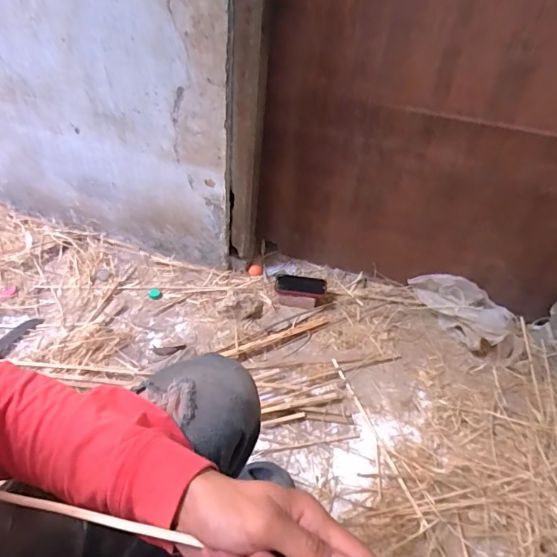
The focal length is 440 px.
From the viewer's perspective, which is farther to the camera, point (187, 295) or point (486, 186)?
point (187, 295)

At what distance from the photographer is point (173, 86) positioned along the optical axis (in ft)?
3.053

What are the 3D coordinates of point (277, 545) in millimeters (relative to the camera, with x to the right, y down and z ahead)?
(-1, 172, 284)

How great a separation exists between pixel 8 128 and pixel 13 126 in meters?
0.022

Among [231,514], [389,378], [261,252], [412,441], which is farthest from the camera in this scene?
[261,252]

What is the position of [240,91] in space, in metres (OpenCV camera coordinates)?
(-0.077, -0.372, 0.854)

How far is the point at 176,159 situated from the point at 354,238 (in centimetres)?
50.4

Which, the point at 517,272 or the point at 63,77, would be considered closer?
the point at 63,77

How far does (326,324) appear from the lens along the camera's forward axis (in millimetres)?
1122

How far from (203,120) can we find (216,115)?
41 mm

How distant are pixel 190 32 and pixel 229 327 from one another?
66.4 cm

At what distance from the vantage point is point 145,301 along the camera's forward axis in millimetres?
1138

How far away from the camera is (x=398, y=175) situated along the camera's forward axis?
1.021 meters

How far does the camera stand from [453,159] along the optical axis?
3.183ft

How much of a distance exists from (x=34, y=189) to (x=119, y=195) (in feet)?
0.930

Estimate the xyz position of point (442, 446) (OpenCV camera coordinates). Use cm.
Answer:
(34.0, 34.9, 93.2)

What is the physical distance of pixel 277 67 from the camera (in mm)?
906

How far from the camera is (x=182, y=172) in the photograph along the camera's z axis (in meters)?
1.051

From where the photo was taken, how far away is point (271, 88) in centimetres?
94.9

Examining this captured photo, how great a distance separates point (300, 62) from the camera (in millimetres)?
905

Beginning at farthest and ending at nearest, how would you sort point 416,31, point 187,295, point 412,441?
point 187,295 → point 412,441 → point 416,31

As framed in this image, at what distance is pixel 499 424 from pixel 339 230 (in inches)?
22.67

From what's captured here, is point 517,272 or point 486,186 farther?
point 517,272
